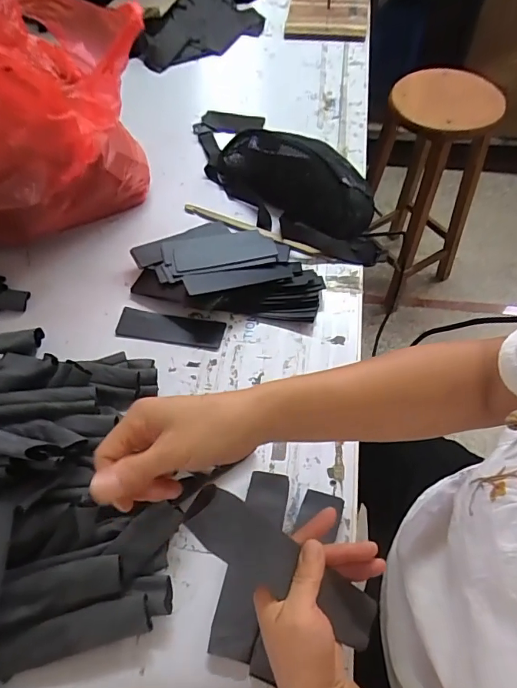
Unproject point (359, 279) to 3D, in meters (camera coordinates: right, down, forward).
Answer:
(0.153, -0.094, 0.705)

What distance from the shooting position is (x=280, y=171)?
0.79m

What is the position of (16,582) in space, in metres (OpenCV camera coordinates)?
(-0.235, 0.233, 0.419)

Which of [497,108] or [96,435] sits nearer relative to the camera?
[96,435]

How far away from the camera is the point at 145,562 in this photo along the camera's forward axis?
1.458ft

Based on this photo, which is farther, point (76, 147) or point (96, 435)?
point (76, 147)

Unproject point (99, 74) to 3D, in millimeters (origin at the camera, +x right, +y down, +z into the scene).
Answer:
(-211, -351, 652)

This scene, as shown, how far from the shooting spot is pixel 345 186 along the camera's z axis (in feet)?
2.43

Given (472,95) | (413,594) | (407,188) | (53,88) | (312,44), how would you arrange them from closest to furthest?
(413,594), (53,88), (312,44), (472,95), (407,188)

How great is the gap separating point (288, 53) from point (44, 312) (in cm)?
81.9

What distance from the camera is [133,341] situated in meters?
0.64

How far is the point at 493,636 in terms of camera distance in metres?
0.23

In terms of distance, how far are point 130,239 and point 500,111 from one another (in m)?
1.04

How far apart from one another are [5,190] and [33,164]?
48mm

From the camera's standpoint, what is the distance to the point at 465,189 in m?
1.67

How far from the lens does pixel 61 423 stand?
0.51 m

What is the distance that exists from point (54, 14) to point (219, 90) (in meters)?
0.38

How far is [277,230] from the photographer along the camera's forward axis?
2.545 ft

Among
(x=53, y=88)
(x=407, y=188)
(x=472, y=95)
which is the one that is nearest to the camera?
(x=53, y=88)

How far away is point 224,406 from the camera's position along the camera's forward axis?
331mm

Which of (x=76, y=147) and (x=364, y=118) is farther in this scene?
(x=364, y=118)

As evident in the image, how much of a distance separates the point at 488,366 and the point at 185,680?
15.82 inches

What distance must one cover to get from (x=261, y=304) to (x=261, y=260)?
7.8 centimetres
